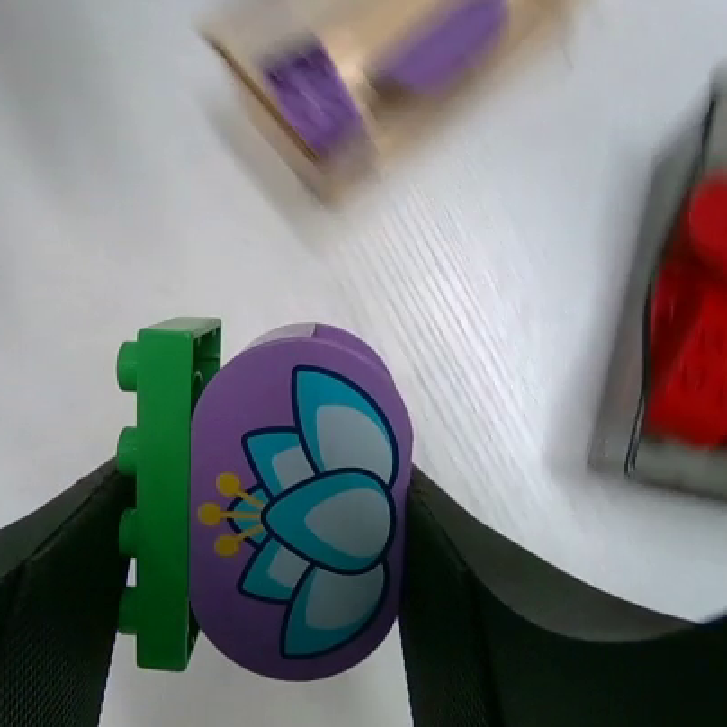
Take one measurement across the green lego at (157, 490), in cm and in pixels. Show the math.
Real size ≈ 6.3 cm
Opposite edges: (144, 666), (171, 322)
Size in the image = √((171 − 144)² + (666 − 322)²) = 345 px
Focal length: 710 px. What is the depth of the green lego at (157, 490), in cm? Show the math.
Distance from the camera = focal length × real size ÷ size in the image = 710 × 6.3 ÷ 345 = 13.0 cm
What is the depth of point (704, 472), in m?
0.288
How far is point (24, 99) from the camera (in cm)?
37.9
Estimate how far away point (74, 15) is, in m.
0.381
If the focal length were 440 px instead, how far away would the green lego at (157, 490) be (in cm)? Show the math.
Distance from the camera = focal length × real size ÷ size in the image = 440 × 6.3 ÷ 345 = 8.0 cm
